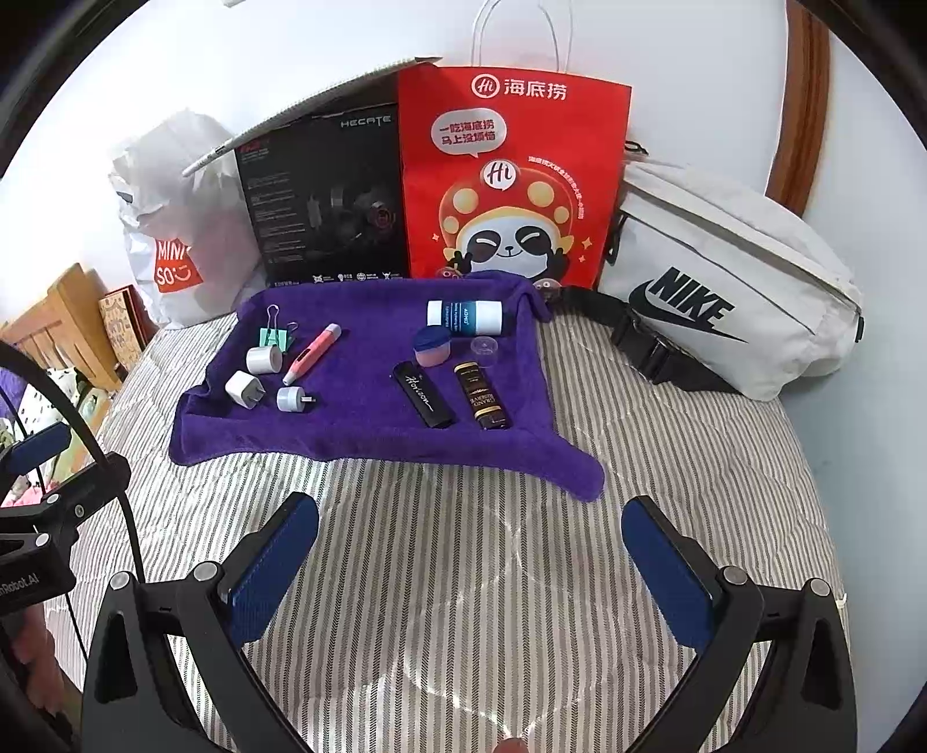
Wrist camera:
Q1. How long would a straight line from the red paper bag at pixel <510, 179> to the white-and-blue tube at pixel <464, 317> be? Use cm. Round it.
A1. Around 15 cm.

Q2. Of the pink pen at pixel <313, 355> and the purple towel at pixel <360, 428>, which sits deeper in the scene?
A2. The pink pen.

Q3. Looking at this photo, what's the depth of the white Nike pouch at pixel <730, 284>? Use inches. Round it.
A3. Around 11 in.

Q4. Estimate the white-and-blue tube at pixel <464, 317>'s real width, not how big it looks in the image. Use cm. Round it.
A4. Around 4 cm.

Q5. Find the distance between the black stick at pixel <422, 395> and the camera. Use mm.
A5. Around 303 mm.

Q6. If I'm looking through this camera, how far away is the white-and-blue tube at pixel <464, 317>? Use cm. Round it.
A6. Around 35 cm.

